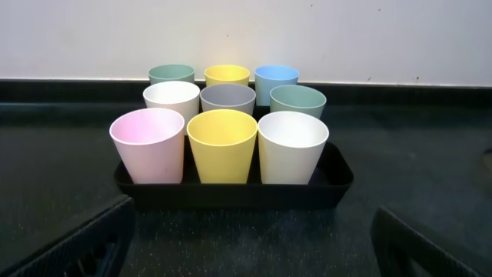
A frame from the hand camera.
Forward distance along the gripper's axis, fingertips to the black tray at <188, 195>? Use a full sentence. -> Ignoring sideways offset, the black tray at <188, 195> is ahead of the fingertips along the gripper's axis by 13.4 cm.
How far forward until the jaws are level with the yellow cup at <223, 129>? Use a full sentence. -> The approach-axis offset between the TCP and the yellow cup at <223, 129> is 19.8 cm.
What's the horizontal offset of the yellow cup at <223, 129> from the tool tip in this view? Use a full sentence. -> The left/right gap between the gripper fingers and the yellow cup at <223, 129> measures 3.4 cm left.
From the tips of the fingers, how far is it to the pink cup at <146, 131>? Use a full sentence. -> The pink cup at <146, 131> sits 21.4 cm from the gripper's fingertips.
Give the horizontal offset in the image from the fingertips to the white cup at <294, 133>. Use a full sentence. -> Lining my fingers up with the white cup at <294, 133> takes a sideways move of 5.2 cm right.
